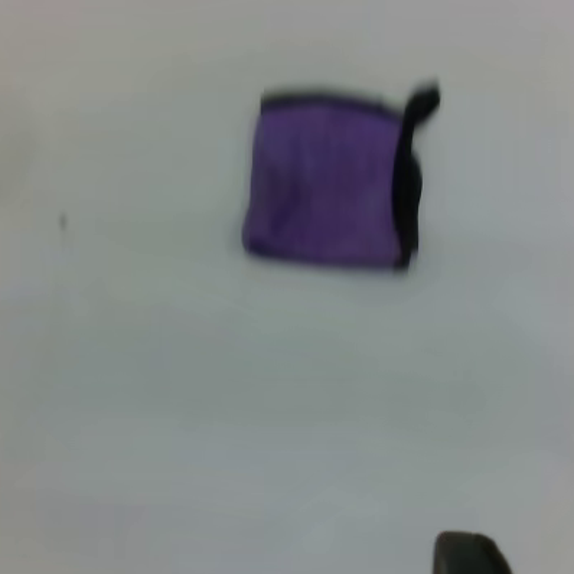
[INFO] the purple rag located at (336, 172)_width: 109 mm
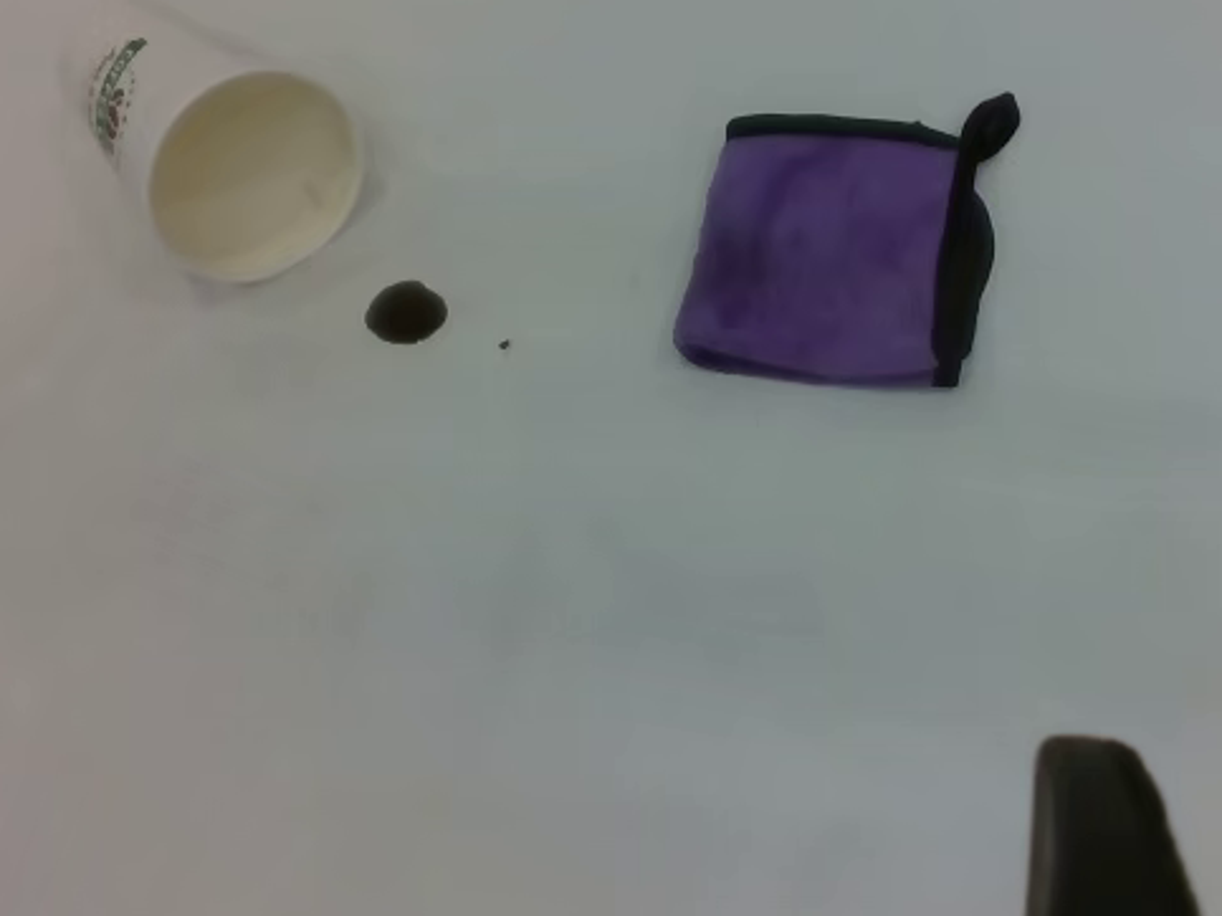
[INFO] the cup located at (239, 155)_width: 78 mm
